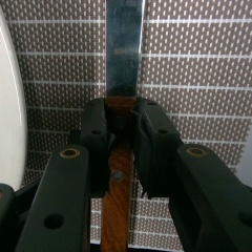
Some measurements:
Which of the two, the spot at (99,21) or the spot at (113,213), is further from the camera? Reply in plain English. Answer: The spot at (113,213) is farther.
nearer the camera? the spot at (134,193) or the striped brown mat at (208,68)
Reply in plain English. Answer: The striped brown mat at (208,68) is the nearer one.
I need to know: is the knife at (123,53) over 70 mm from the camera? Answer yes or no. Answer: Yes.
Depth comparison between the spot at (116,224) and the spot at (227,45): which is farther? Reply in plain English. Answer: The spot at (116,224) is further away.
Measure how far the knife at (123,53) and the spot at (227,45) are from each other. A rough figure will do. Reply in plain English. Answer: Around 40 mm.
Report the depth value at the spot at (164,42). A rough figure will do. Reply in plain English. Answer: About 93 mm from the camera.
How far are the spot at (134,193) and the striped brown mat at (208,68) from each other? A rough figure will do. Reply in plain English. Answer: About 73 mm.
Find the distance between the spot at (113,213) and the spot at (235,61). A rough figure will do. Reply in plain English. Answer: Close to 88 mm.
